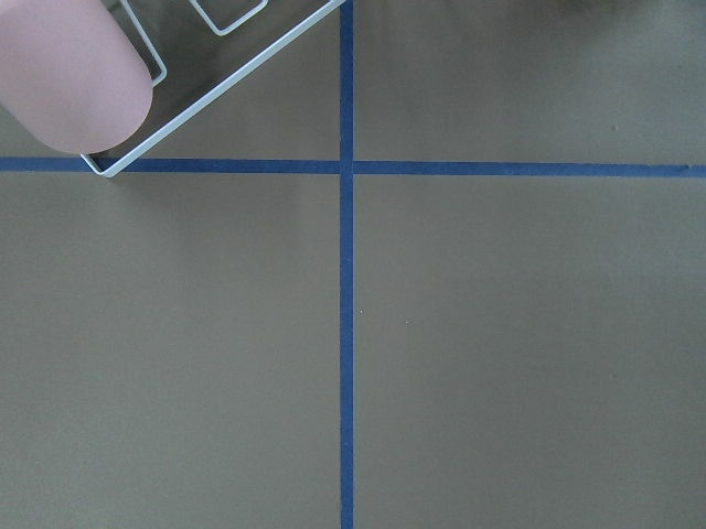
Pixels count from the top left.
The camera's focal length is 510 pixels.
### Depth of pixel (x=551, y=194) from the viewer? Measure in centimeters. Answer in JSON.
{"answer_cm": 39.3}

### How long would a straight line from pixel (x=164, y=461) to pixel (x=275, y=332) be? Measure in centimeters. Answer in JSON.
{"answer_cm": 12.5}

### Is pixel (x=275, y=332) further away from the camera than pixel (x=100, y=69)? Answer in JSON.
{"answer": true}

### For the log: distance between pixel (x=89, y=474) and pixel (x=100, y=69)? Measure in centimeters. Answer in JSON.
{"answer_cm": 28.4}

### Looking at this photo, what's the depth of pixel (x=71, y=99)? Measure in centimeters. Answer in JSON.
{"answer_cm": 26.7}

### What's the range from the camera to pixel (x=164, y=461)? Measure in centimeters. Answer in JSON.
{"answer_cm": 37.9}

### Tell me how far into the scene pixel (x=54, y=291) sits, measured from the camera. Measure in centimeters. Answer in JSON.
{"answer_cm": 37.1}

